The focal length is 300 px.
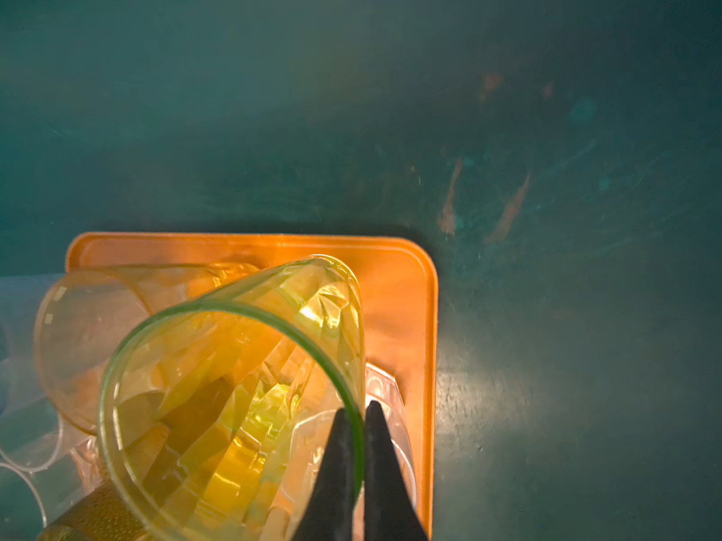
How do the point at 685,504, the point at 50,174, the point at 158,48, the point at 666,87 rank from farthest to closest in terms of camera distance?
the point at 50,174, the point at 158,48, the point at 685,504, the point at 666,87

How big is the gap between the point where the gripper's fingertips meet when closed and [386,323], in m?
0.171

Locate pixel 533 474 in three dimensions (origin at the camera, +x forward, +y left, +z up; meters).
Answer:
(0.265, -0.138, -0.154)

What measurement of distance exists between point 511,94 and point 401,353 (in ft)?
0.694

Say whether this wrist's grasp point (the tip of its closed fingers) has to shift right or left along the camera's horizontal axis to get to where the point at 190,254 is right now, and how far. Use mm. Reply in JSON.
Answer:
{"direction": "left", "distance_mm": 162}

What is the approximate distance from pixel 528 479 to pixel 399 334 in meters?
0.149

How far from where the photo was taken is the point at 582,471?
10.16 inches

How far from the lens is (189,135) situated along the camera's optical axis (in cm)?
28.1

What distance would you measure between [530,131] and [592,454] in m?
0.239

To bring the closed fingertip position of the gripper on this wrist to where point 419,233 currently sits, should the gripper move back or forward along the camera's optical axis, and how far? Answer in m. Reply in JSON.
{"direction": "forward", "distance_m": 0.158}

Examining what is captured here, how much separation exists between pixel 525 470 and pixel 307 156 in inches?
12.06

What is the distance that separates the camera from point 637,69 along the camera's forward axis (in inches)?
8.46

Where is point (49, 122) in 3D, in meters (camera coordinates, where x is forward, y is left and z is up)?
(0.307, 0.341, 0.151)

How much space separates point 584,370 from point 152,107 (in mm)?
440

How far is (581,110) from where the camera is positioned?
0.735ft

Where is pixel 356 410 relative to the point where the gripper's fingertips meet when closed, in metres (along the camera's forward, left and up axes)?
(-0.009, -0.004, 0.007)

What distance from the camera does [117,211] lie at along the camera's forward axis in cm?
30.5

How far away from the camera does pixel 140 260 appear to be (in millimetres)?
303

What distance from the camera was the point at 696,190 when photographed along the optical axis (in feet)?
0.720

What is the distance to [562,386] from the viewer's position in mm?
252

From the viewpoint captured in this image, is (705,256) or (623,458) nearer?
(705,256)

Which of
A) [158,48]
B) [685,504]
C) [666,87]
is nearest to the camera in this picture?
[666,87]

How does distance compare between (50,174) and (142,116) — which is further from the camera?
(50,174)

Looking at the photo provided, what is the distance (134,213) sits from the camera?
302mm

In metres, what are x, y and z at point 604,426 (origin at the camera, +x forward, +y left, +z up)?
(0.251, -0.186, -0.111)

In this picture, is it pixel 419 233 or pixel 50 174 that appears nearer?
pixel 419 233

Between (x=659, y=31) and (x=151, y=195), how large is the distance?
1.434 feet
